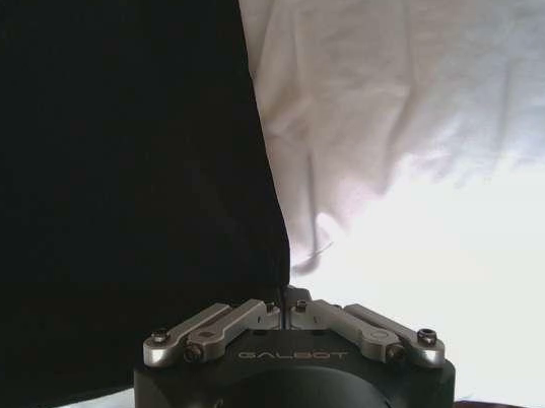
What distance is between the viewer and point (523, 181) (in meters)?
0.240

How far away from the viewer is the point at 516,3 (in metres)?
0.271

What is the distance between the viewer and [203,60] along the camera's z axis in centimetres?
29.7

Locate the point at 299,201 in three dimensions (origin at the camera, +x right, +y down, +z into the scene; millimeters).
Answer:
(18, -2, 264)

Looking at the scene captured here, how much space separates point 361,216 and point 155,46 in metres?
0.198

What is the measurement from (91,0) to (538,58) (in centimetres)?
32.2

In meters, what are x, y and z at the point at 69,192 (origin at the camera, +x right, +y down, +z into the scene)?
(-0.142, -0.008, 0.271)

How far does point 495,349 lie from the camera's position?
9.72 inches

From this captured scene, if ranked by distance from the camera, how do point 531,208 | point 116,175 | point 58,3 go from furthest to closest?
point 58,3 → point 116,175 → point 531,208

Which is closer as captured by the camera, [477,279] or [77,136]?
[477,279]

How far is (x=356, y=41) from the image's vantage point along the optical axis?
29.0 cm

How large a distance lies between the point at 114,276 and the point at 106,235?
28 millimetres

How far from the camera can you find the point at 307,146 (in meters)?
0.270

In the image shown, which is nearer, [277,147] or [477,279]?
[477,279]

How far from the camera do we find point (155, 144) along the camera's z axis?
27.5 centimetres

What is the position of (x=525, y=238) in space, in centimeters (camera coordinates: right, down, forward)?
(15.0, 2.0, 23.8)

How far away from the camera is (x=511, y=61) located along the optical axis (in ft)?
0.845

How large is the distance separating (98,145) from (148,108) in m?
0.044

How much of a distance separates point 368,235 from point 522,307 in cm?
10.0

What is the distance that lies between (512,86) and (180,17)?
9.48 inches

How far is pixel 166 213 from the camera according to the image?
264 mm

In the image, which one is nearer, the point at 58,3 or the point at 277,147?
the point at 277,147

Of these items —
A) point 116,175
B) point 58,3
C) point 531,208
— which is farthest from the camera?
point 58,3
